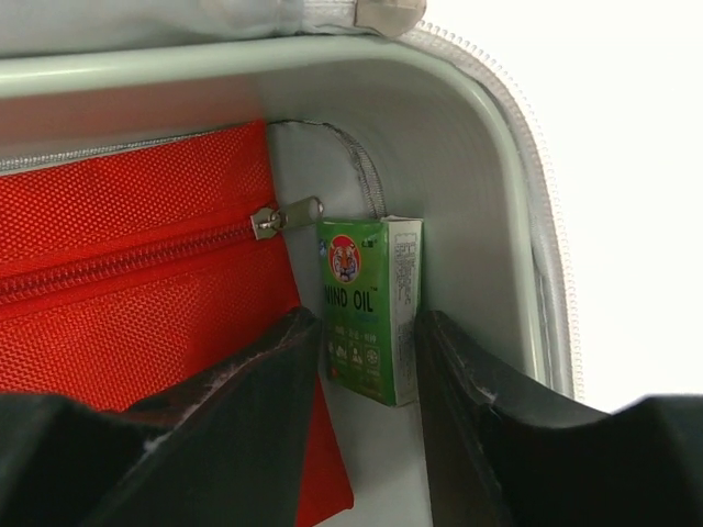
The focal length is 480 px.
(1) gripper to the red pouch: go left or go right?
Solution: left
